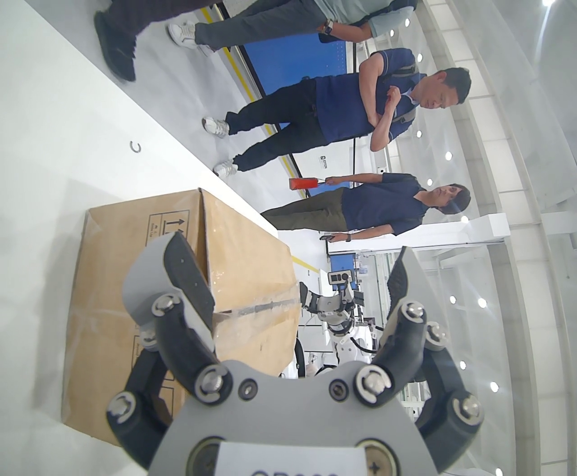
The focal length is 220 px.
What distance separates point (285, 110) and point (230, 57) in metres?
1.116

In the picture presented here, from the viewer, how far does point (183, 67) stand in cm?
128.8

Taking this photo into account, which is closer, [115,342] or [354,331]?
[115,342]

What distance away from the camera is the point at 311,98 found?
1260 mm

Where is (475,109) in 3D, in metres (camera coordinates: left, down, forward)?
(-3.096, -2.194, 3.421)

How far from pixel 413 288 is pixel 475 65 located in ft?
18.212

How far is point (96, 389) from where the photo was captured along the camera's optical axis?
18.6 cm

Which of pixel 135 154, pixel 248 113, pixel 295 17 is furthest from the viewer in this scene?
pixel 248 113

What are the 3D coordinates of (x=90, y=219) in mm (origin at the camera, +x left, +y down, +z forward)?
(236, -22, 238)

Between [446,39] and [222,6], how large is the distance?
436.3 cm

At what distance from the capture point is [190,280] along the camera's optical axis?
9.5 centimetres

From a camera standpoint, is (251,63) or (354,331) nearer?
(354,331)

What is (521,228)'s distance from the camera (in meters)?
3.015

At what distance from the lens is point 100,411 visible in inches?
7.11

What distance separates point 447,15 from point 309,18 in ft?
16.070

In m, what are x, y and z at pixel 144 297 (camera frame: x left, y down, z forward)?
(0.055, 0.022, 0.077)

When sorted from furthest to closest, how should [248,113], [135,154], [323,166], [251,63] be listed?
[323,166] → [251,63] → [248,113] → [135,154]

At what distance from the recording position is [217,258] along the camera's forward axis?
204 mm

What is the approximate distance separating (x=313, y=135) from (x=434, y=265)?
4972mm

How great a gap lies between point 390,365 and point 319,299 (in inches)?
17.89

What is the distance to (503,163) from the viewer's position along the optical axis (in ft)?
10.504

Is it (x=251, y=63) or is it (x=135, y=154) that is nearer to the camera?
(x=135, y=154)

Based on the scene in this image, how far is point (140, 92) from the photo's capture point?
0.992 metres
